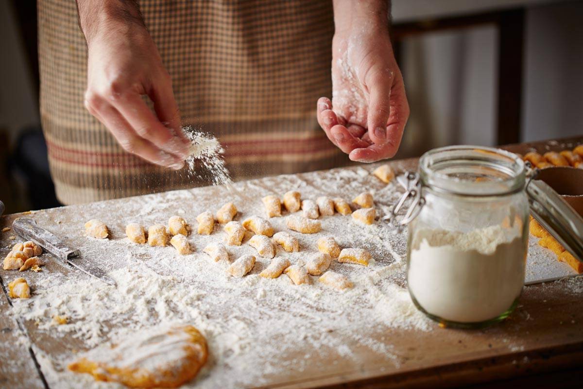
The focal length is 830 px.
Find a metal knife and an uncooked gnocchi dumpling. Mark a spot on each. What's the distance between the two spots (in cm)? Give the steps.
Metal knife: at (58, 248), depth: about 74.2 cm
Uncooked gnocchi dumpling: at (303, 224), depth: about 77.4 cm
Offset in the image plane: about 22.1 cm
Depth offset = 77.4 - 74.2 = 3.2 cm
Total distance = sqrt(offset in the image plane^2 + depth offset^2) = sqrt(22.1^2 + 3.2^2) = 22.3 cm
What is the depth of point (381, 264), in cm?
72.1
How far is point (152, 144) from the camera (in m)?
0.699
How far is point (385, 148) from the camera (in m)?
0.780
